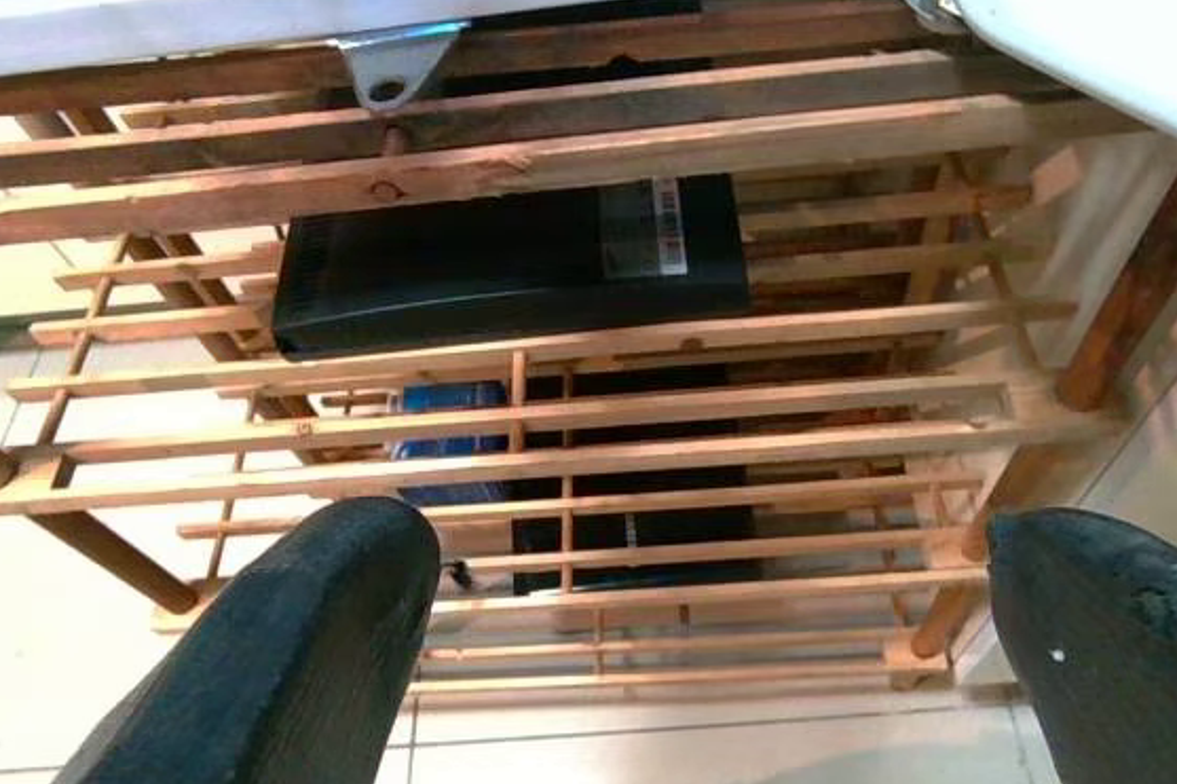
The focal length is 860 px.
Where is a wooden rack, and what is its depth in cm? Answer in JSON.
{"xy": [854, 129], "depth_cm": 25.8}
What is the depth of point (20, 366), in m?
1.084
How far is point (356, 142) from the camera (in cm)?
28.3
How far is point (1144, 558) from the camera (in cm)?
7.6
